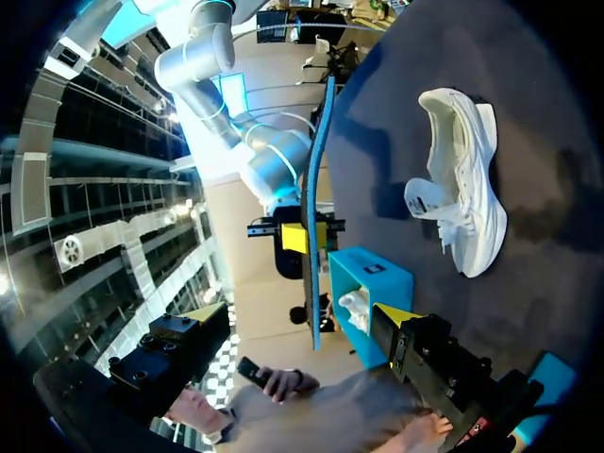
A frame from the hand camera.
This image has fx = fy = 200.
Next: the shoe at (463, 179) or the spot at (257, 230), which is closer to the camera?
=> The shoe at (463, 179)
Which one is more in the foreground, the spot at (162, 280) or the spot at (177, 233)?
=> The spot at (162, 280)
quick check: the spot at (205, 139) or the spot at (436, 227) closer to cam?
=> The spot at (436, 227)
how far away is the spot at (232, 260) from the camera in this shot
=> 8.6 feet
Please compute the straight-line distance between the shoe at (463, 179) and the spot at (232, 260).
=> 9.0 feet
Less than 10 feet between the lens and the spot at (195, 284)?
=> No
